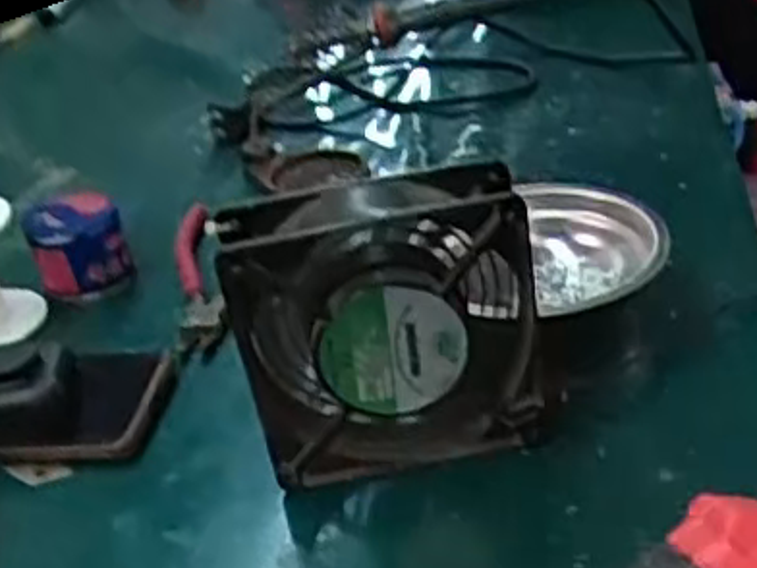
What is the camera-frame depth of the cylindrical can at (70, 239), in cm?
62.5
